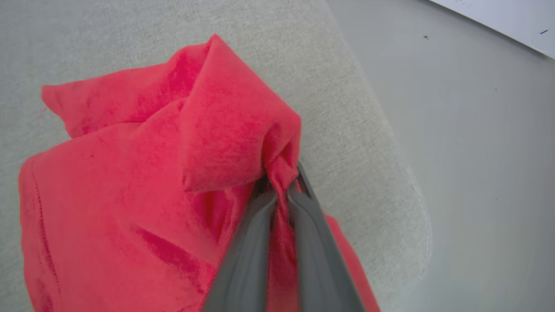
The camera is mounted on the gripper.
Give the 3D distance separating the spot at (390, 249) and the spot at (38, 189). Roughly is fine. Reply in plain English.
The distance of the spot at (390, 249) from the spot at (38, 189) is about 27 centimeters.
Range to the spot at (392, 280)? Roughly is fine. Reply in plain English.
The image puts the spot at (392, 280) at a depth of 17 centimeters.
Work out how far the spot at (38, 189) is from the camera's viewpoint. Roughly is fine. Reply in plain English.
The spot at (38, 189) appears at a camera distance of 15 centimeters.
How far does the camera sit from the spot at (390, 249)? Roughly is fine. Reply in plain English.
The camera is separated from the spot at (390, 249) by 17 centimeters.
What's the distance to the spot at (416, 213) from the camera position? Roughly is fine. Reply in plain English.
The distance between the camera and the spot at (416, 213) comes out to 18 centimeters.
Depth to the spot at (305, 93), please. Roughly is fine. Reply in plain English.
The camera is separated from the spot at (305, 93) by 18 centimeters.
If I'm looking through this camera, how far away is the spot at (380, 228)? Roughly is fine. Reply in plain English.
Measured from the camera, the spot at (380, 228) is 17 centimeters away.
